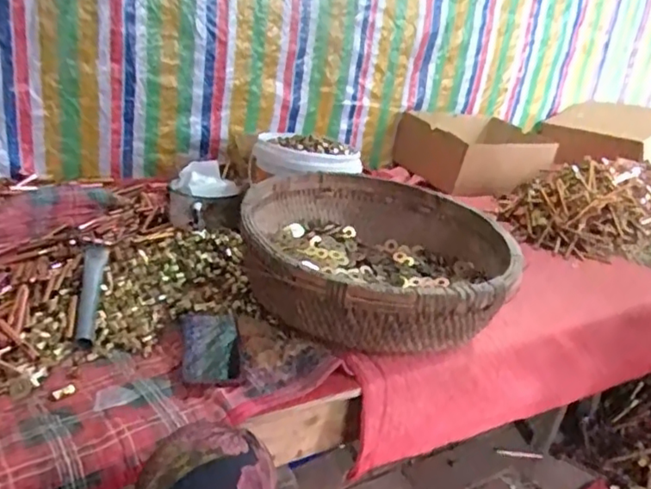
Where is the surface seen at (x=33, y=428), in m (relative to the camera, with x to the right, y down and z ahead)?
(-0.315, 0.198, 0.650)

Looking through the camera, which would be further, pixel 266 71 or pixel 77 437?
pixel 266 71

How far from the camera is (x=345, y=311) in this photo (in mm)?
757

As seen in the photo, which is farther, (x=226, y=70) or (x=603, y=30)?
(x=603, y=30)

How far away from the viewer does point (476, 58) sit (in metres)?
2.042

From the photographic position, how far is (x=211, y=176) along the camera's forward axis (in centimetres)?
124.9

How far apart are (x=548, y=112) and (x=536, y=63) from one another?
22.4 cm

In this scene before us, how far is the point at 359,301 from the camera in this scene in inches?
28.80

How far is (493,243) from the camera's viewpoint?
100.3 cm

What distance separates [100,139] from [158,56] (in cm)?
24.7

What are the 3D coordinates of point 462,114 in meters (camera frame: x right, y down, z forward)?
(0.477, -0.453, 2.093)

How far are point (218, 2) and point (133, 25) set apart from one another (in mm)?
227

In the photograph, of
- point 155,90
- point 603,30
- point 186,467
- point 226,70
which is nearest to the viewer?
point 186,467

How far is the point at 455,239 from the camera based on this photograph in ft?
3.534

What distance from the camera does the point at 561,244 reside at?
139.2 centimetres

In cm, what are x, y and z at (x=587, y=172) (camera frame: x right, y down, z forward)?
(65.3, -17.9, 150.1)

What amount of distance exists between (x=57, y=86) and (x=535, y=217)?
1.107m

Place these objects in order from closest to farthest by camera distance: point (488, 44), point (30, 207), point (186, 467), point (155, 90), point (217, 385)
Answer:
1. point (186, 467)
2. point (217, 385)
3. point (30, 207)
4. point (155, 90)
5. point (488, 44)

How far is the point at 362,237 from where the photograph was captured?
114.2cm

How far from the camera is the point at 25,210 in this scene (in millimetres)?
1088

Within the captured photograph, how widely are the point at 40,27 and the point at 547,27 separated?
5.564ft

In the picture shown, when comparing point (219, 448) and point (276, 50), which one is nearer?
point (219, 448)

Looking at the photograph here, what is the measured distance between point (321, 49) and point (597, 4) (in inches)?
48.32
